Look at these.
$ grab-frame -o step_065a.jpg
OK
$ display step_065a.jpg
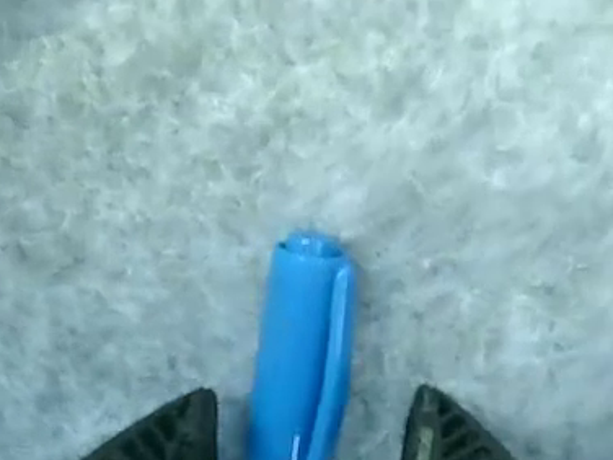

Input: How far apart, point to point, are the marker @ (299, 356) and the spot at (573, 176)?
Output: 0.049 m
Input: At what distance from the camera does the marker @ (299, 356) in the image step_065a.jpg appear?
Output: 0.113 m
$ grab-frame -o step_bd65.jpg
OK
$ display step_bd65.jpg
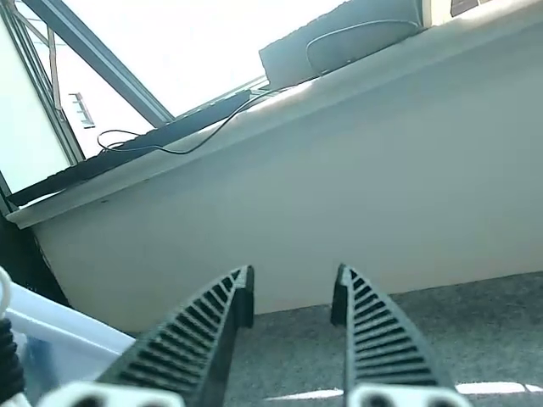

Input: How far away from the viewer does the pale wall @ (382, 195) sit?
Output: 0.429 m
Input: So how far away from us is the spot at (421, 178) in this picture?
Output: 0.408 m
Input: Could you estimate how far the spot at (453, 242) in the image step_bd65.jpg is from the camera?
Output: 0.417 m
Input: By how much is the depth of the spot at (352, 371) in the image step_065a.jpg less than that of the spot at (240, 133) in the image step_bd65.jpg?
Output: 0.312 m
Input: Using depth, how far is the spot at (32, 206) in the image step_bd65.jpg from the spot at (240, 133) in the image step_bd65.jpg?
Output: 0.396 m
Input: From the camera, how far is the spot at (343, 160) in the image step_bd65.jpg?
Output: 0.430 m
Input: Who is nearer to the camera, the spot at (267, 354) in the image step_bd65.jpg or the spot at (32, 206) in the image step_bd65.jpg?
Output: the spot at (267, 354) in the image step_bd65.jpg
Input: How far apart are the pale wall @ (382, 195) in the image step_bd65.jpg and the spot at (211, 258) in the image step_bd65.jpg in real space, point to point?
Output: 0.258 m
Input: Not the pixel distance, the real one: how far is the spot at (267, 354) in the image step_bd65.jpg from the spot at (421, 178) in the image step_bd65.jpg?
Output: 0.259 m
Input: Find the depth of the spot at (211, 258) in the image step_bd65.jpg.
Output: 0.546 m
